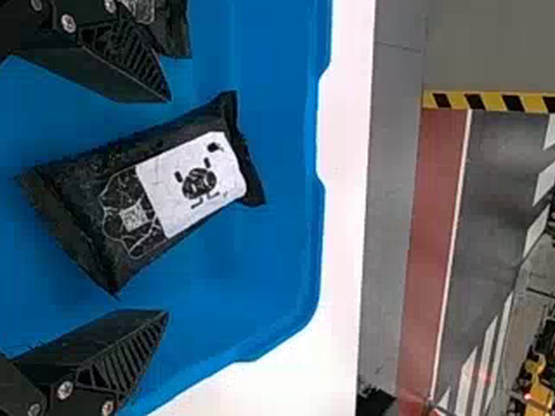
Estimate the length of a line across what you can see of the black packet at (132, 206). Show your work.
Real span ~ 13.0 cm
Edges: (57, 237), (249, 161)
Apparent span = sqrt((249 - 57)**2 + (237 - 161)**2) = 206 px
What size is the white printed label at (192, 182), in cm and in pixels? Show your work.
Real span ~ 6.4 cm
Edges: (151, 202), (236, 162)
Apparent span = sqrt((236 - 151)**2 + (202 - 162)**2) = 94 px
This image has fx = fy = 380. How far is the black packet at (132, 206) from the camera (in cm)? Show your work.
Distance = focal length * real span / apparent span = 380 * 13.0 / 206 = 24.0 cm
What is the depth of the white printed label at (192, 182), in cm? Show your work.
Distance = focal length * real span / apparent span = 380 * 6.4 / 94 = 25.9 cm
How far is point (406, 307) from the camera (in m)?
2.720
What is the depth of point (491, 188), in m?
3.944
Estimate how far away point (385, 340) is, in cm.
253.5
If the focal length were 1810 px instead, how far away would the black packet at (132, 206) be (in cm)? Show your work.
Distance = focal length * real span / apparent span = 1810 * 13.0 / 206 = 114.2 cm
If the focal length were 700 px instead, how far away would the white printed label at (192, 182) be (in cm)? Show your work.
Distance = focal length * real span / apparent span = 700 * 6.4 / 94 = 47.7 cm
